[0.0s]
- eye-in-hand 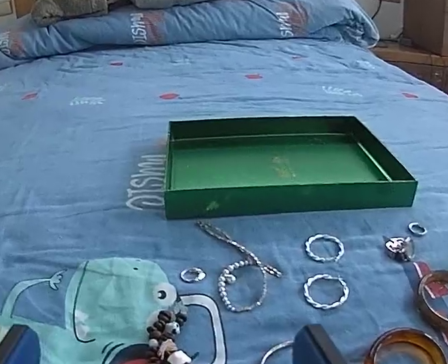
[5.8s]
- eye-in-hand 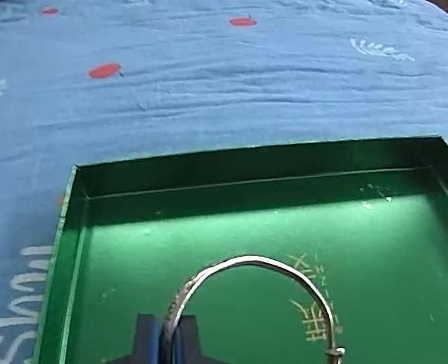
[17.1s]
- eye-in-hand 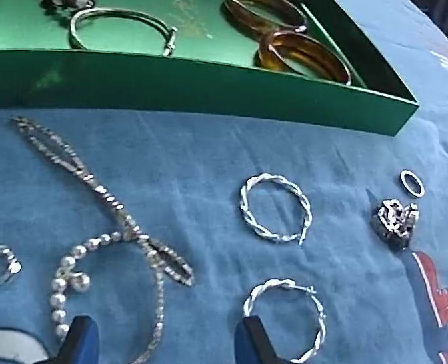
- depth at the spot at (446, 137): 34.4 cm
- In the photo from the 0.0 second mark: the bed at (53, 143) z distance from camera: 65.4 cm
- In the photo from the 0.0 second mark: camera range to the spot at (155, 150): 60.7 cm
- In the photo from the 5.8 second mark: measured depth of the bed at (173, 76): 47.0 cm
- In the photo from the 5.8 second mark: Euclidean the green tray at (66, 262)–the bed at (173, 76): 29.2 cm
